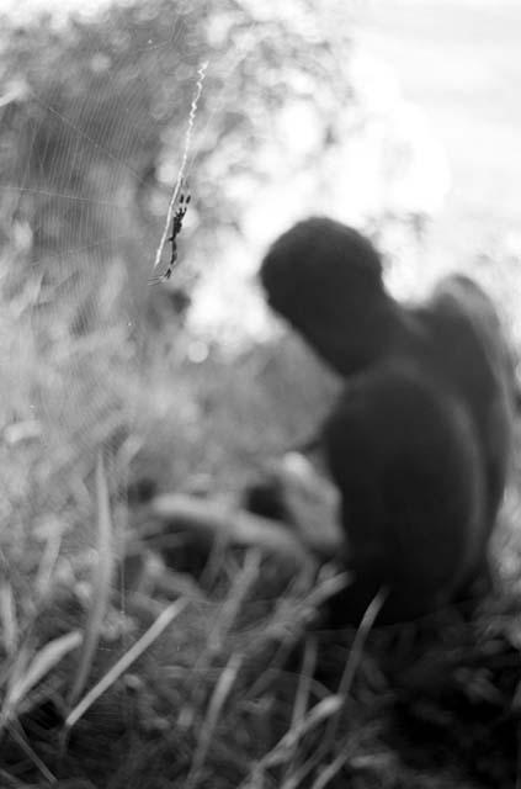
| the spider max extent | 6 cm |
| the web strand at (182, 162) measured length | 14 cm |
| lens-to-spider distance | 93 cm |
